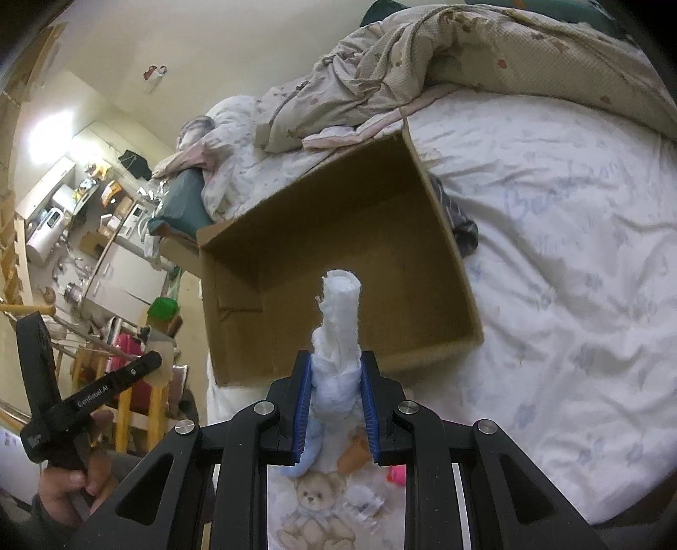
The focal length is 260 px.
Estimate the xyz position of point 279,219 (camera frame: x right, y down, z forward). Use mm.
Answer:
(-67, -87, 292)

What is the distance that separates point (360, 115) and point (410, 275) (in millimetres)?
539

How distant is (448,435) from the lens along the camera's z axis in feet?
0.21

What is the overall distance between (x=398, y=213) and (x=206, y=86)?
1646 mm

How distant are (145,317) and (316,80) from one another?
2302 mm

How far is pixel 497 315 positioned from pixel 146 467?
0.28 meters

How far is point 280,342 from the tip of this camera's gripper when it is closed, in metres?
0.24

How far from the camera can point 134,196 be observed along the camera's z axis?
7.461 ft

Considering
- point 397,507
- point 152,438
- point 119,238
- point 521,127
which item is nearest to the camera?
point 397,507

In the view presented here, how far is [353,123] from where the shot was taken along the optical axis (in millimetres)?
596

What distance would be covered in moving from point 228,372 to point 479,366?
0.28 m

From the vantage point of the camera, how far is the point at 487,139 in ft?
1.03

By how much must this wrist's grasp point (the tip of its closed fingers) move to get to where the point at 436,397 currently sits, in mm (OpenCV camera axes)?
(97, 67, 101)

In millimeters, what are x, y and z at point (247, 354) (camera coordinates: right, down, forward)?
(-120, 82, 329)

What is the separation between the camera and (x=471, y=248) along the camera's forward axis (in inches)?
10.76

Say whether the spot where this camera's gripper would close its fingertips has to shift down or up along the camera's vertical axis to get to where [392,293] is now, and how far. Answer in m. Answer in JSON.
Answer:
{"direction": "up", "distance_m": 0.036}

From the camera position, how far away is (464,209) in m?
0.30

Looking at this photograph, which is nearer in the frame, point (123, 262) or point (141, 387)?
point (141, 387)

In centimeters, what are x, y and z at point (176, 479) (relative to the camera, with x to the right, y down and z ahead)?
(-3.8, 4.4, 4.1)

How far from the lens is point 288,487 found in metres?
0.26

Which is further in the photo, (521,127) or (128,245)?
(128,245)

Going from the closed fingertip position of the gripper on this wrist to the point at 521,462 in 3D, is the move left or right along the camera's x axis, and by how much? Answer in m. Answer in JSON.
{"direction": "right", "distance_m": 0.048}

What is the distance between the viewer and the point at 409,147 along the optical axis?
18.1cm

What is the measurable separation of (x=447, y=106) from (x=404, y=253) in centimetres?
44.5

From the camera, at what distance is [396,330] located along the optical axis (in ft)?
0.91

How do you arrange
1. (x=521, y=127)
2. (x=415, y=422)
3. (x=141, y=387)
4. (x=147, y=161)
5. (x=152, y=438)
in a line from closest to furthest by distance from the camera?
1. (x=415, y=422)
2. (x=521, y=127)
3. (x=152, y=438)
4. (x=141, y=387)
5. (x=147, y=161)

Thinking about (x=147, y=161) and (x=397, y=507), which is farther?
(x=147, y=161)
